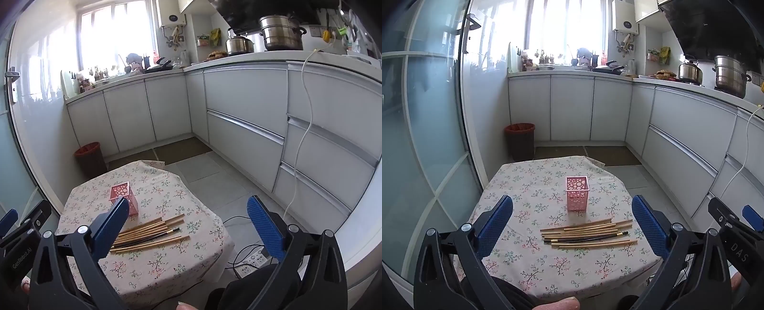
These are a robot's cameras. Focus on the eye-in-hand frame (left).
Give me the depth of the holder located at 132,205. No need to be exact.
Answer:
I'd say 46 cm.
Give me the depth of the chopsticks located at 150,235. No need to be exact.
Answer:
I'd say 40 cm.
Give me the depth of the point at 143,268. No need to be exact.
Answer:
I'd say 30 cm.
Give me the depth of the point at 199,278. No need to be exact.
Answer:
I'd say 35 cm.
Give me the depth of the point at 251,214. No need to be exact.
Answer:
I'd say 10 cm.
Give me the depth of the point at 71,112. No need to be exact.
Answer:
I'd say 100 cm.
